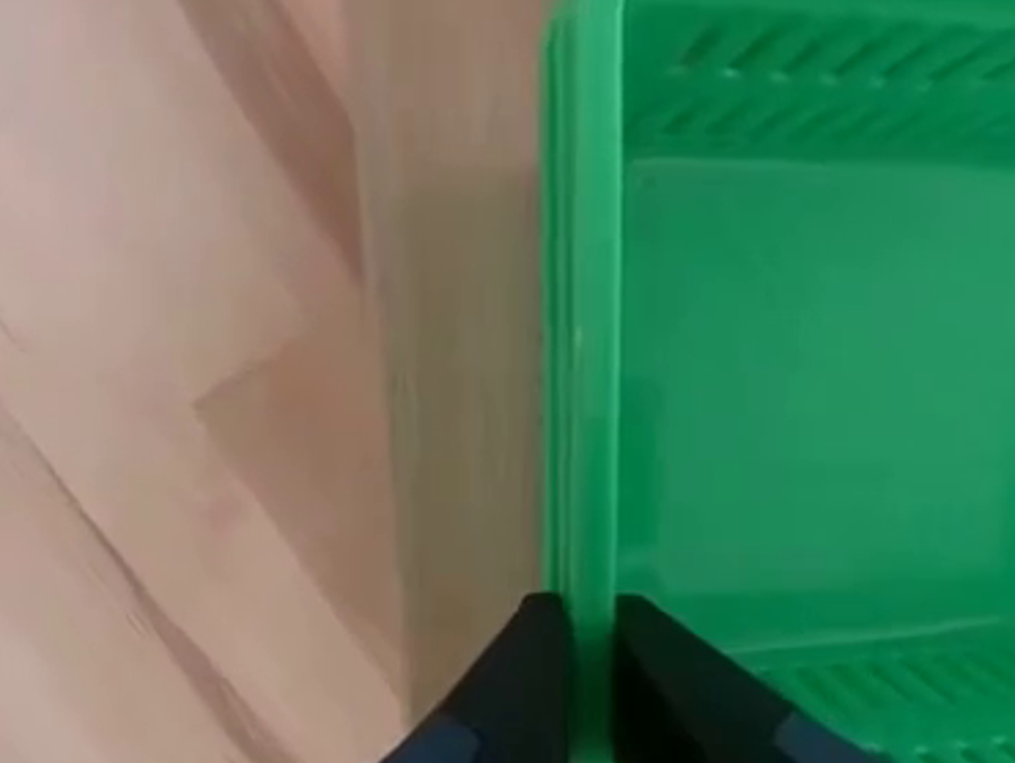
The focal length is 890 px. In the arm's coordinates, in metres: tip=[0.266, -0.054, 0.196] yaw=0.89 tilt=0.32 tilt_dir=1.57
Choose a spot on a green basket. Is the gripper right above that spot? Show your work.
Green basket: at (972, 240)
Where the gripper would land: (390, 434)
Gap right in the image ≈ 0.126 m
Gap up in the image ≈ 0.059 m
Image right, in the arm's axes = (cos(yaw), sin(yaw)) = (cos(0.89), sin(0.89)) = (0.629, 0.777)
Image up, in the arm's axes = (-sin(yaw), cos(yaw)) = (-0.777, 0.629)
Move = gap right × image right + gap up × image up = 0.126 × (0.629, 0.777) + 0.059 × (-0.777, 0.629) = (0.033, 0.135) m
Goal = tip + move = (0.266, -0.054) + (0.033, 0.135) = (0.299, 0.081) m
Distance to move = √(0.033² + 0.135²) = 0.139 m
Lined up (within 0.02 m)? 0.139 ≥ 0.02, so no
